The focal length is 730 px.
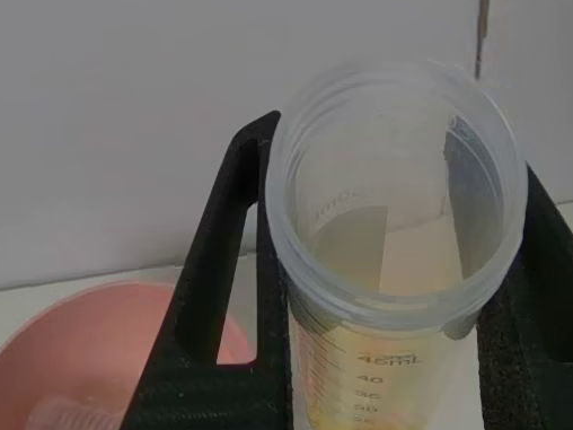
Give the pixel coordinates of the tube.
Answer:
(388, 259)

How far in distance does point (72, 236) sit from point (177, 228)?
0.219ft

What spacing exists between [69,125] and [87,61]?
0.153 ft

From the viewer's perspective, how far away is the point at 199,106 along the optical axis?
40.0 centimetres

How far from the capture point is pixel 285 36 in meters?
0.369

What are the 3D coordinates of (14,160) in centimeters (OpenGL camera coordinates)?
(-15.4, 3.1, -41.7)

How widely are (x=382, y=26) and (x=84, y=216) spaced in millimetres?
220

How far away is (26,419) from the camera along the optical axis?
1.320 feet

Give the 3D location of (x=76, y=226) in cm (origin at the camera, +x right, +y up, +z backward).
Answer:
(-13.2, -0.6, -46.5)

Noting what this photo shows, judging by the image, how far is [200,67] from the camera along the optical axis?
0.379 m

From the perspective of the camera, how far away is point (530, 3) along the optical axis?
364 millimetres

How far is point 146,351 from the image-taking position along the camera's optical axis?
0.428 metres

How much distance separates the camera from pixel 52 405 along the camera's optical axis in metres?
0.404

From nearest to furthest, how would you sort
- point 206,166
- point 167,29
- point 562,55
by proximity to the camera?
point 167,29 → point 562,55 → point 206,166

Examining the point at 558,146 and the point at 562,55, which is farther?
the point at 558,146

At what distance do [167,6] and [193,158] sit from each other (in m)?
0.105

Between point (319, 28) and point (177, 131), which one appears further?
point (177, 131)

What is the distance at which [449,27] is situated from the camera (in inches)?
14.69
